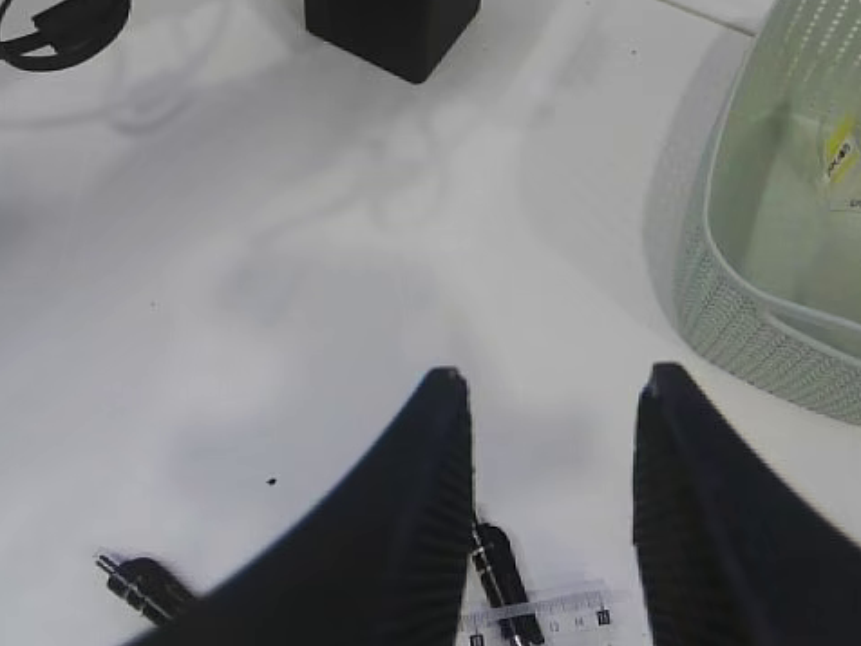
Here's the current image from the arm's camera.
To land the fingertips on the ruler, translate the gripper fourteen millimetres right, two hundred twenty-one millimetres down and one hundred fifty millimetres forward.
